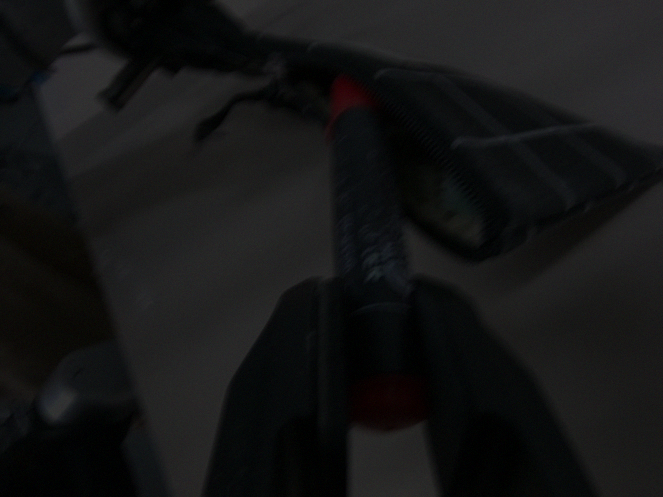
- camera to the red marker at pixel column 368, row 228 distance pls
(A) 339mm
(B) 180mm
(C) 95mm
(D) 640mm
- C
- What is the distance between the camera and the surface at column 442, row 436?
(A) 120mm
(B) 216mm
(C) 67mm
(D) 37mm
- C
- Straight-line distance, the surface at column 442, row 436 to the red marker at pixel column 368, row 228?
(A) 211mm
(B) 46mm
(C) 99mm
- B
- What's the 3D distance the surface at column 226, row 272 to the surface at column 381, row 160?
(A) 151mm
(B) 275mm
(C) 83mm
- A
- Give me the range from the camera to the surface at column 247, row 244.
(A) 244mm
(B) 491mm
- A
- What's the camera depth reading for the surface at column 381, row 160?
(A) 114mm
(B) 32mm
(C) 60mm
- A
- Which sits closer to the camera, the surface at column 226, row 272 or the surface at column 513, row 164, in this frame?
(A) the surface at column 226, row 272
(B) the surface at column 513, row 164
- B
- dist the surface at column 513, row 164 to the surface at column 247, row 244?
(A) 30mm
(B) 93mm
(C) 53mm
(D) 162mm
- D
